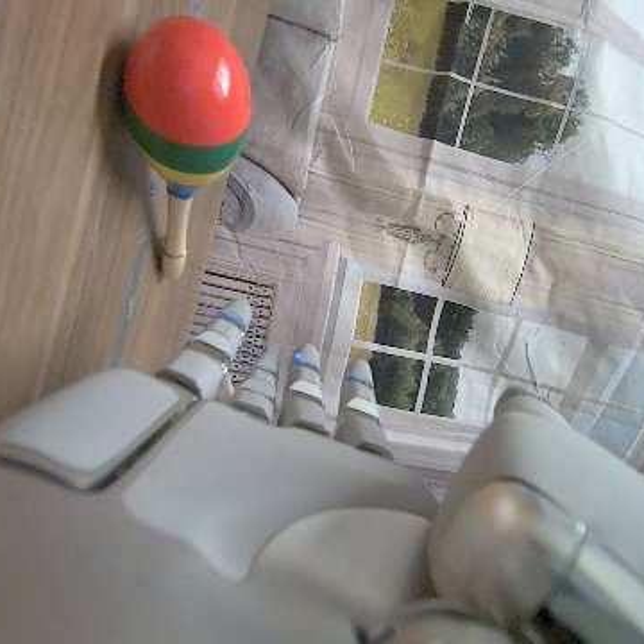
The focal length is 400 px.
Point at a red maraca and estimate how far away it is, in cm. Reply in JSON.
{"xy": [185, 72], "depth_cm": 15.8}
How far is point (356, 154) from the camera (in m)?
0.53
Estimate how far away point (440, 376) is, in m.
0.61
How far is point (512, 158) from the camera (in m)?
0.54
